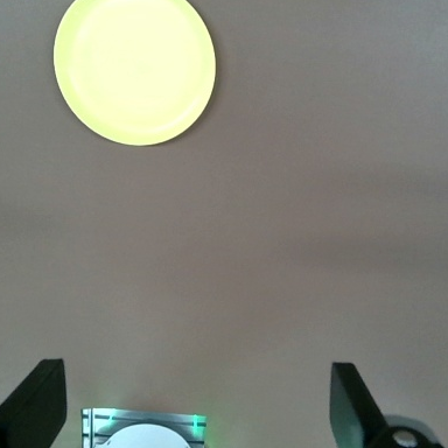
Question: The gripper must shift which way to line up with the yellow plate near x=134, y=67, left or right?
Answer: Left.

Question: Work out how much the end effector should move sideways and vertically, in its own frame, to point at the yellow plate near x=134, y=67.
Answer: Left by 10.2 centimeters; up by 18.4 centimeters.

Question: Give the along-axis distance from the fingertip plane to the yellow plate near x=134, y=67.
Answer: 39.4 centimeters.

